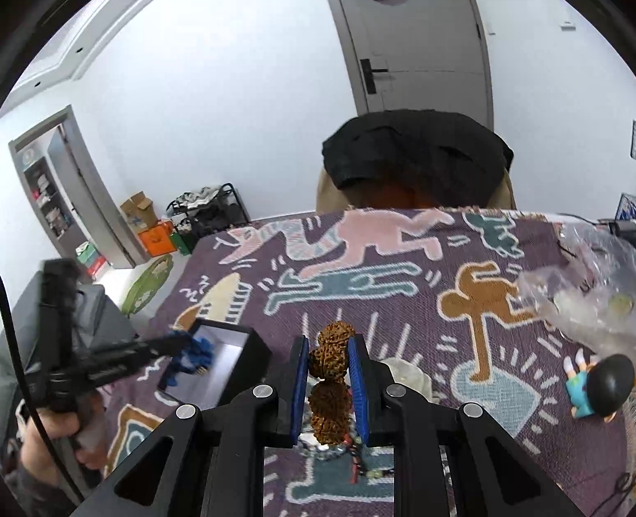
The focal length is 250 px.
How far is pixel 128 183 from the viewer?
198.2 centimetres

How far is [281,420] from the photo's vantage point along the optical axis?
2.64 inches

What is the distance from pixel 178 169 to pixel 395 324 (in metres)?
2.177

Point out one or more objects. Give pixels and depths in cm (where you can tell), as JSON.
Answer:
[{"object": "brown walnut-bead bracelet", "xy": [329, 390]}, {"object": "shoe rack", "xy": [207, 217], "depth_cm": 188.8}, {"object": "small boy figurine", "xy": [599, 386]}, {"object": "black coat", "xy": [418, 159], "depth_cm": 55.4}]

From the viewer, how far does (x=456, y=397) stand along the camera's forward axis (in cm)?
20.7

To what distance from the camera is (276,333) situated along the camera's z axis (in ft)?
1.108

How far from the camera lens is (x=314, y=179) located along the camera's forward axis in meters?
1.771

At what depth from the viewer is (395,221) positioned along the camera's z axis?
0.438 metres

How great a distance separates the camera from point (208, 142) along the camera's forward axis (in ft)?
5.445

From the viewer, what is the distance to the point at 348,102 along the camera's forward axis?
1364 mm

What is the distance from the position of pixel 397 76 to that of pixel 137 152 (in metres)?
2.175

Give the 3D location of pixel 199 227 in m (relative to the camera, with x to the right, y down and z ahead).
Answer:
(-0.985, -0.273, 1.945)

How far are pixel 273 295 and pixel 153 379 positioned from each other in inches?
9.93

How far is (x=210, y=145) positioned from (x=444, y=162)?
172.6 centimetres

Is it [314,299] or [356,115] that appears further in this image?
[356,115]

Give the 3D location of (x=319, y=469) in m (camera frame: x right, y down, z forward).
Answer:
(-0.001, 0.205, 0.187)

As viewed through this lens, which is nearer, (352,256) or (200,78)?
(352,256)

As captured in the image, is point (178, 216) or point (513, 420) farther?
point (178, 216)
